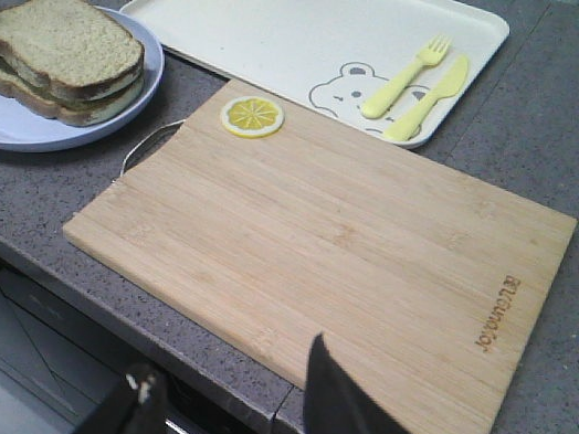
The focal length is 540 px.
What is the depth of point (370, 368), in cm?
35.4
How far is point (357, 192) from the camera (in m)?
0.447
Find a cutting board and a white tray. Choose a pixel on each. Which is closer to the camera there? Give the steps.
Cutting board: pixel (305, 231), depth ≈ 42.3 cm
White tray: pixel (322, 54), depth ≈ 58.9 cm
Comparison: 42.3 < 58.9
Closer: cutting board
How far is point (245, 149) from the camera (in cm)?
48.0
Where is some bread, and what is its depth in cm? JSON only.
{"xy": [66, 49], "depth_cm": 50.5}
